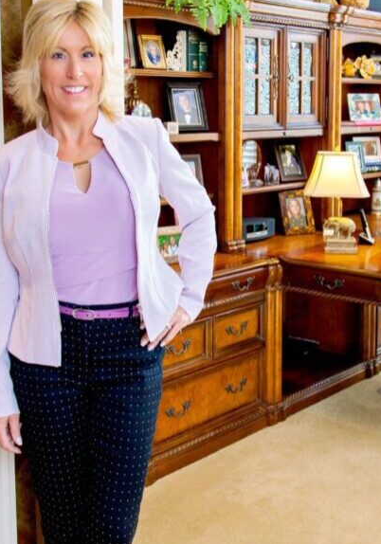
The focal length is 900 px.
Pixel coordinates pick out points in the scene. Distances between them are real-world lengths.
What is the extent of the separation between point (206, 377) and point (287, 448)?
516mm

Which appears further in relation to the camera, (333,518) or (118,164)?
(333,518)

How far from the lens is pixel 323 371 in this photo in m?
4.79

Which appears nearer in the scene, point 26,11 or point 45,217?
point 45,217

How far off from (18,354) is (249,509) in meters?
1.69

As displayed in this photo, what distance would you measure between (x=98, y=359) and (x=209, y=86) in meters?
2.51

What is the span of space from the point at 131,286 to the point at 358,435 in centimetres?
245

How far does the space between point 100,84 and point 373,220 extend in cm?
359

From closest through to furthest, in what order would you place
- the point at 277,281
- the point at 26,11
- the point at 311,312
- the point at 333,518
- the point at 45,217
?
the point at 45,217
the point at 26,11
the point at 333,518
the point at 277,281
the point at 311,312

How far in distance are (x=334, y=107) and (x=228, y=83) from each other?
3.03ft

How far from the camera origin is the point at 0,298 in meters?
2.04

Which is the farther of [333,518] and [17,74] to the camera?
[333,518]

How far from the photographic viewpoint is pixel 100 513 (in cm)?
200

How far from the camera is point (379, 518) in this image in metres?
3.33

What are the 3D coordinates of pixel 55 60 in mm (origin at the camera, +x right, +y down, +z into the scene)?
(-288, -452, 1969)

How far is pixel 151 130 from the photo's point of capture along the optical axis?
2.12 metres

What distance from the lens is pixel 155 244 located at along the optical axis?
207 centimetres

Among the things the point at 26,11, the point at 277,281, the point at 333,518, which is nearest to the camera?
the point at 26,11

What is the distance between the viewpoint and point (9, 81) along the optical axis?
221 centimetres

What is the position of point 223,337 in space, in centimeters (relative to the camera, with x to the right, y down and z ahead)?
(14, 29, 395)

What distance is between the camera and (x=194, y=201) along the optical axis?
7.19ft

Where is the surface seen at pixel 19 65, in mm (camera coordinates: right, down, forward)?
(-391, -471, 2114)

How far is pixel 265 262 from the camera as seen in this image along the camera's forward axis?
13.5 ft
